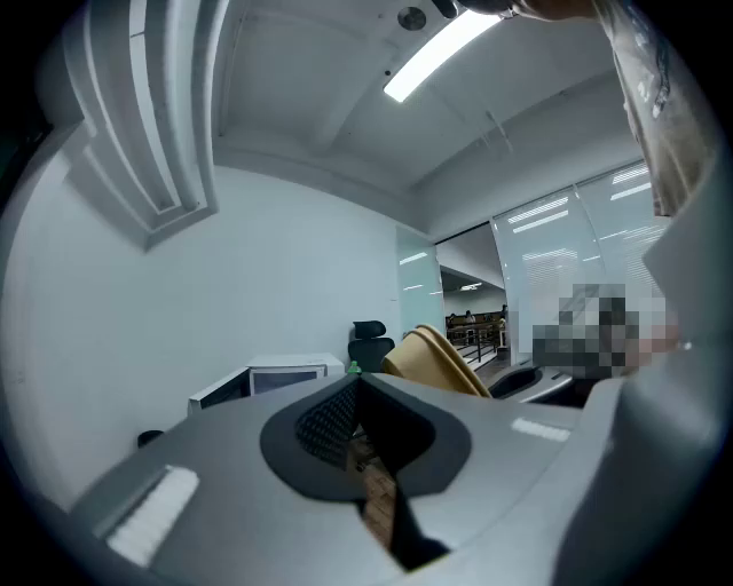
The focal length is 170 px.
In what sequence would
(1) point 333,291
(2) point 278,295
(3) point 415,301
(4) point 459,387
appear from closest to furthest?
(4) point 459,387 → (2) point 278,295 → (1) point 333,291 → (3) point 415,301

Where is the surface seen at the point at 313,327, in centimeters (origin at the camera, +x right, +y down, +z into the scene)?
(-41.7, 30.6, 138.9)

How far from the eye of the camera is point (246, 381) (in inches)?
22.31

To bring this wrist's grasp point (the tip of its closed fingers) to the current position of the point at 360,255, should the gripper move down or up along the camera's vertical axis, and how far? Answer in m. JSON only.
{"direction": "up", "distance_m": 0.425}

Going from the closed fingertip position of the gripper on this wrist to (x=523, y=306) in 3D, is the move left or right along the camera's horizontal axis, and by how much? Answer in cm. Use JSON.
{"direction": "right", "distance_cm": 174.4}

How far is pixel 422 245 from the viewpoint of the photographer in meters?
2.36

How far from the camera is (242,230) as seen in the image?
1.19 m

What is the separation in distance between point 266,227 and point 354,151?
5.987 ft

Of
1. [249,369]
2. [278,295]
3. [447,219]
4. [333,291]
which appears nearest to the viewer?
[249,369]

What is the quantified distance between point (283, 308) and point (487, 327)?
16.607ft

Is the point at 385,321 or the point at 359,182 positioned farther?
the point at 359,182

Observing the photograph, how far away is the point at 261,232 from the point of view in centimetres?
127.8

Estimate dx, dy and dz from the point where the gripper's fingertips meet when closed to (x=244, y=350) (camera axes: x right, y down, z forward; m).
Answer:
(-0.865, 0.378, 0.959)

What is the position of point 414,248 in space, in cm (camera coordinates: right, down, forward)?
(68.4, -57.3, 225.2)

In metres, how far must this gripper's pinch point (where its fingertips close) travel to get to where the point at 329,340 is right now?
1.42

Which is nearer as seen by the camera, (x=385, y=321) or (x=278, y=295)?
(x=278, y=295)

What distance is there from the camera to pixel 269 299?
4.072 ft

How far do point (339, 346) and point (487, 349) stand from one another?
461.3cm

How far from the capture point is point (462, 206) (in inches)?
84.07

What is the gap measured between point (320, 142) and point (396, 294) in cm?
219.3

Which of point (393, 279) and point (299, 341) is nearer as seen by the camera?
point (299, 341)

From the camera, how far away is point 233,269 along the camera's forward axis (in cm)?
111.9

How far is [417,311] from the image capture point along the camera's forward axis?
2.04m

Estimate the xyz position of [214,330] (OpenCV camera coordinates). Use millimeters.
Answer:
(-1042, 275, 980)

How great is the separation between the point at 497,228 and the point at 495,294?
11.565ft

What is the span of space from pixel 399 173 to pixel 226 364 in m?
3.29

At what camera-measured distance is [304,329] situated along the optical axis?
134.5 cm
